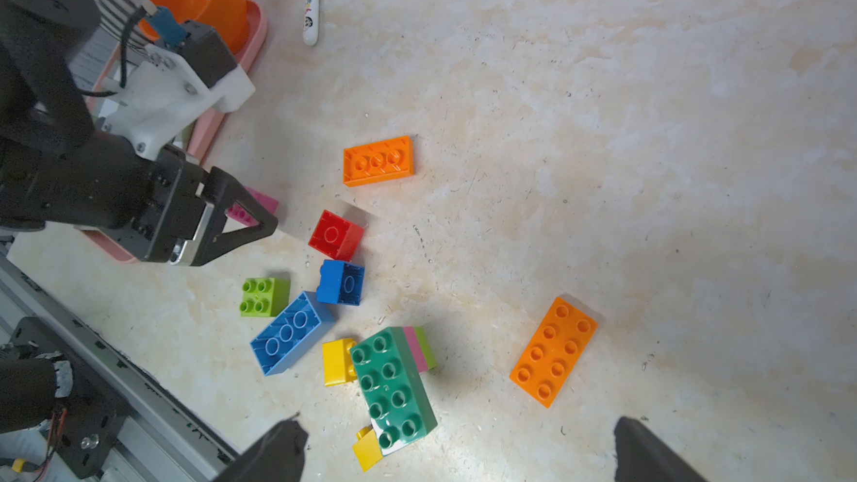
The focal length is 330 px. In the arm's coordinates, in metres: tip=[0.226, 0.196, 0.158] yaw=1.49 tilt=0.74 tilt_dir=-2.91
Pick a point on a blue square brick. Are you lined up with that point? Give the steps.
Blue square brick: pixel (341, 282)
Going straight down, the gripper lands at: (515, 368)
Offset right in the picture ~ -0.133 m
Offset up in the picture ~ 0.056 m
Picture right, in the arm's axes = (cos(yaw), sin(yaw)) = (cos(1.49), sin(1.49)) = (0.081, 0.997)
Picture up, in the arm's axes = (-sin(yaw), cos(yaw)) = (-0.997, 0.081)
Move = offset right * picture right + offset up * picture up = -0.133 * (0.081, 0.997) + 0.056 * (-0.997, 0.081) = (-0.067, -0.128) m
New position = tip + move = (0.226, 0.196) + (-0.067, -0.128) = (0.159, 0.068) m
Distance to move = sqrt((-0.067)**2 + (-0.128)**2) = 0.144 m
Lined up (within 0.02 m)? 0.144 >= 0.02, so no
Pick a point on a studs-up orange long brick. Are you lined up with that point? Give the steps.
Studs-up orange long brick: pixel (553, 351)
Going straight down, the gripper lands at: (515, 368)
Offset right in the picture ~ 0.026 m
Offset up in the picture ~ 0.011 m
Picture right, in the arm's axes = (cos(yaw), sin(yaw)) = (cos(1.49), sin(1.49)) = (0.081, 0.997)
Picture up, in the arm's axes = (-sin(yaw), cos(yaw)) = (-0.997, 0.081)
Move = offset right * picture right + offset up * picture up = 0.026 * (0.081, 0.997) + 0.011 * (-0.997, 0.081) = (-0.009, 0.027) m
New position = tip + move = (0.226, 0.196) + (-0.009, 0.027) = (0.217, 0.223) m
Distance to move = sqrt((-0.009)**2 + 0.027**2) = 0.028 m
Lined up (within 0.02 m)? 0.028 >= 0.02, so no
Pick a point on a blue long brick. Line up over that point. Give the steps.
Blue long brick: pixel (291, 333)
Going straight down, the gripper lands at: (515, 368)
Offset right in the picture ~ -0.178 m
Offset up in the picture ~ 0.020 m
Picture right, in the arm's axes = (cos(yaw), sin(yaw)) = (cos(1.49), sin(1.49)) = (0.081, 0.997)
Picture up, in the arm's axes = (-sin(yaw), cos(yaw)) = (-0.997, 0.081)
Move = offset right * picture right + offset up * picture up = -0.178 * (0.081, 0.997) + 0.020 * (-0.997, 0.081) = (-0.034, -0.176) m
New position = tip + move = (0.226, 0.196) + (-0.034, -0.176) = (0.192, 0.020) m
Distance to move = sqrt((-0.034)**2 + (-0.176)**2) = 0.179 m
Lined up to begin with (within 0.02 m)? 0.179 >= 0.02, so no
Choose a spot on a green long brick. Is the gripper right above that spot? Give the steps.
Green long brick: pixel (392, 381)
Going straight down, the gripper lands at: (515, 368)
Offset right in the picture ~ -0.069 m
Offset up in the picture ~ -0.005 m
Picture right, in the arm's axes = (cos(yaw), sin(yaw)) = (cos(1.49), sin(1.49)) = (0.081, 0.997)
Picture up, in the arm's axes = (-sin(yaw), cos(yaw)) = (-0.997, 0.081)
Move = offset right * picture right + offset up * picture up = -0.069 * (0.081, 0.997) + (-0.005) * (-0.997, 0.081) = (-0.001, -0.069) m
New position = tip + move = (0.226, 0.196) + (-0.001, -0.069) = (0.225, 0.127) m
Distance to move = sqrt((-0.001)**2 + (-0.069)**2) = 0.069 m
Lined up (within 0.02 m)? 0.069 >= 0.02, so no
